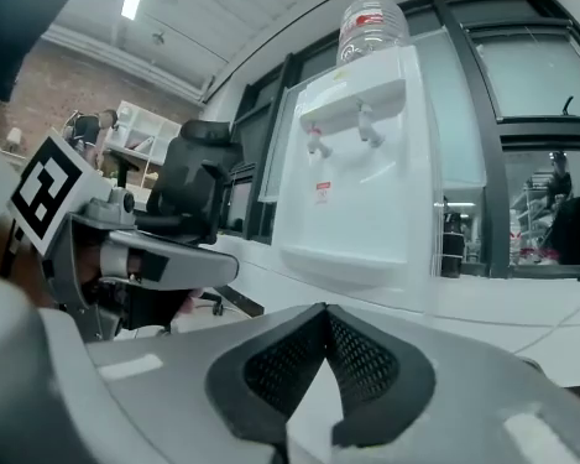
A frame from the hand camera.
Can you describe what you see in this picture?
A gripper with black fingers is in front of a white water dispenser topped with a clear bottle, with a black office chair, a person and shelves in the background.

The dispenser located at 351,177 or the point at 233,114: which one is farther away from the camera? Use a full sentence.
Between the dispenser located at 351,177 and the point at 233,114, the one lying at greater depth is the point at 233,114.

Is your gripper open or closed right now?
It is closed, with the fingertips touching.

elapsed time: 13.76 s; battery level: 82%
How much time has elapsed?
13.76 s

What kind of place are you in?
An indoor office or workspace

